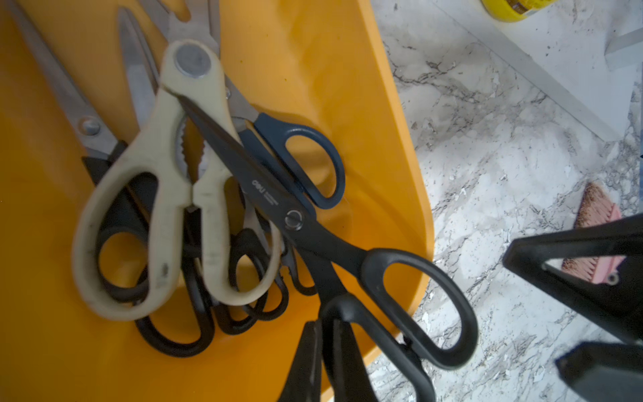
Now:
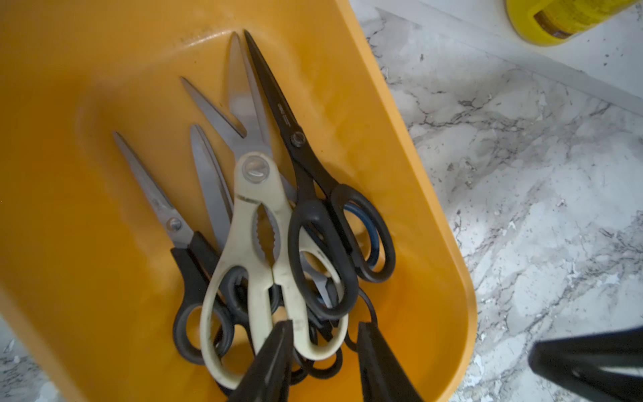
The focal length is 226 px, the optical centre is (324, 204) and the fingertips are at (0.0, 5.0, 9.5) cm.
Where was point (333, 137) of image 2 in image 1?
[300, 63]
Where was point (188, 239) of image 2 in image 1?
[108, 148]
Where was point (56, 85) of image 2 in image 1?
out of view
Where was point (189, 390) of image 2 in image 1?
[94, 335]
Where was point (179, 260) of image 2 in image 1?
[94, 172]
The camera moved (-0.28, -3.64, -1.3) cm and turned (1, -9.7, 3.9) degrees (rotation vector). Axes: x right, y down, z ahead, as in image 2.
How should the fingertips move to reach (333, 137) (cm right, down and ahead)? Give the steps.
Match in image 1: (300, 63)
Lens distortion: small
Without the rotation = (300, 63) rotated by (-1, 9.7, -3.9) degrees = (329, 70)
Shift in y = 70 - 137 = -67 px
Pixels from centre = 70 - 204 = -134 px
Depth = (focal length * move down - pixels from centre * move ahead) / shift = (226 * (-3.64) - (-134) * (-1.3)) / (-67) = (-822.64 - 174.2) / (-67) = -996.84 / (-67) = 14.9 cm
Right of the camera ≈ 0.6 cm
Down from the camera ≈ -4.1 cm
From the fingertips = (right, down, depth) - fingertips = (0.6, -4.1, 14.9) - (0.0, 5.0, 9.5) = (0.6, -9.1, 5.4) cm
If I closed now, would that point be between the fingertips? no
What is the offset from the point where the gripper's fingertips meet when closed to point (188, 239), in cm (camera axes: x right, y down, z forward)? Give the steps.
Match in image 1: (108, 148)
Lens distortion: small
Without the rotation = (108, 148) rotated by (-1, 9.7, -3.9) degrees = (169, 171)
Shift in y = 171 - 239 = -68 px
Pixels from centre = 171 - 204 = -33 px
Depth = (focal length * move down - pixels from centre * move ahead) / shift = (226 * (-3.64) - (-33) * (-1.3)) / (-68) = (-822.64 - 42.9) / (-68) = -865.54 / (-68) = 12.7 cm
Right of the camera ≈ -7.7 cm
Down from the camera ≈ 1.8 cm
From the fingertips = (right, down, depth) - fingertips = (-7.7, 1.8, 12.7) - (0.0, 5.0, 9.5) = (-7.7, -3.2, 3.2) cm
If I closed now, would that point be between the fingertips? no
